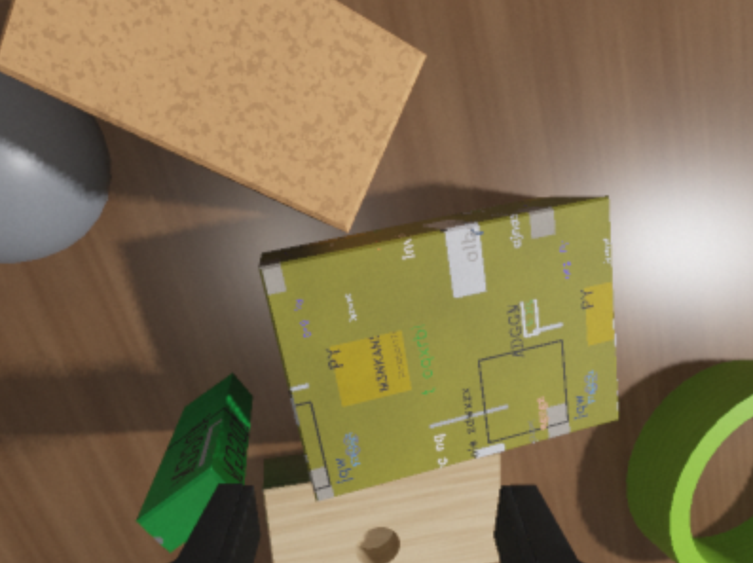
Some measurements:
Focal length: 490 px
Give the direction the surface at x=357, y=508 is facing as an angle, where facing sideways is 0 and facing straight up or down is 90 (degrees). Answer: 90
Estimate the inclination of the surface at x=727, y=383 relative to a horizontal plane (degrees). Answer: 90
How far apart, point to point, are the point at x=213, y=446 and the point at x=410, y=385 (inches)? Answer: 2.1
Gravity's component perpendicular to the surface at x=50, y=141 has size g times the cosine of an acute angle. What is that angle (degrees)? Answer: 50
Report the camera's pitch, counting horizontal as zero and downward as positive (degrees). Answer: 75
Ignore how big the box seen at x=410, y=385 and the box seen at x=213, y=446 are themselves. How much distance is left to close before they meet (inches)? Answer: 0.5
